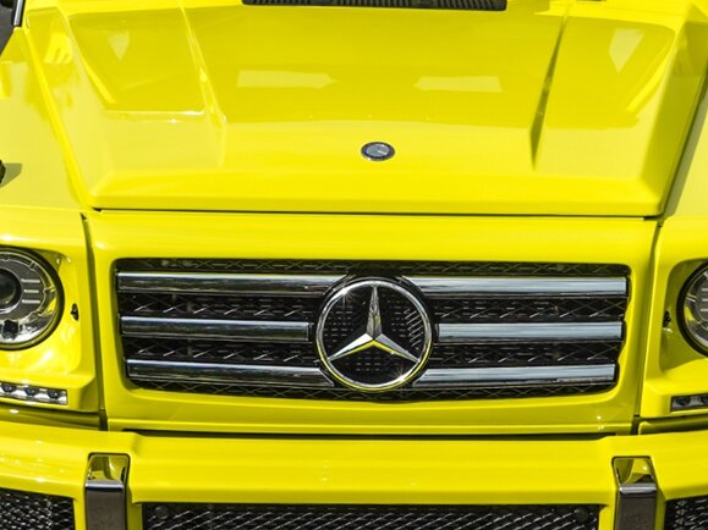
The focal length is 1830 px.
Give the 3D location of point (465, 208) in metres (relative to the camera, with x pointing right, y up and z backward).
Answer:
(0.20, 0.10, -3.29)

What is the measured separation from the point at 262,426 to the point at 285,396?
0.24 feet

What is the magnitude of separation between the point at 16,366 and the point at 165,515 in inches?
15.1

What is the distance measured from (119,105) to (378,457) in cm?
92

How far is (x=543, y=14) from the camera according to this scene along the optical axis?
4.37 metres

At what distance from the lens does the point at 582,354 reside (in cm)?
332

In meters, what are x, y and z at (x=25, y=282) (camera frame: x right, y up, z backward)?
(-0.59, -0.03, -3.29)

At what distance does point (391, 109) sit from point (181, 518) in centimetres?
94

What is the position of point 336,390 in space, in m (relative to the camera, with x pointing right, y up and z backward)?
(-0.03, -0.23, -3.31)

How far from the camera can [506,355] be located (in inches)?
131

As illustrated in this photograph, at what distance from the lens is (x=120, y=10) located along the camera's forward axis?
4362 mm

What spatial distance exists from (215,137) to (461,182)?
49 centimetres

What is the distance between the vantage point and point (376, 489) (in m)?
3.21

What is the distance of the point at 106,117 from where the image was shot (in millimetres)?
3596

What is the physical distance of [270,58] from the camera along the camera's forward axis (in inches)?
155

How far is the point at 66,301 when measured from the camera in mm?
3284

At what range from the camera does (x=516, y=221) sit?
3.28m

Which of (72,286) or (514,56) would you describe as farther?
(514,56)

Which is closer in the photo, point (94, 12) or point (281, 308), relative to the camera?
point (281, 308)

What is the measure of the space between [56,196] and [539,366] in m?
0.94

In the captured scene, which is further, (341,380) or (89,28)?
(89,28)
